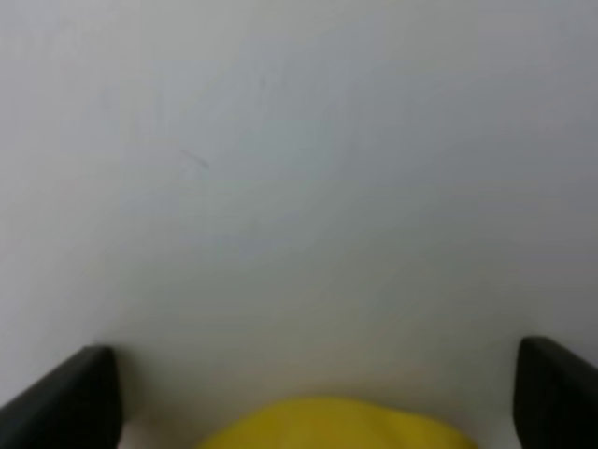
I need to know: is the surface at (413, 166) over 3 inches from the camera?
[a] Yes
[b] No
[a] Yes

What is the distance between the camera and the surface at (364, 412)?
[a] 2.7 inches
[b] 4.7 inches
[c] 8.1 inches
[b] 4.7 inches

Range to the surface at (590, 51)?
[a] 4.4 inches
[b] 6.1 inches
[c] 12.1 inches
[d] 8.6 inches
[a] 4.4 inches

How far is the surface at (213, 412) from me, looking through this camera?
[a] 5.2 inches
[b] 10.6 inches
[a] 5.2 inches

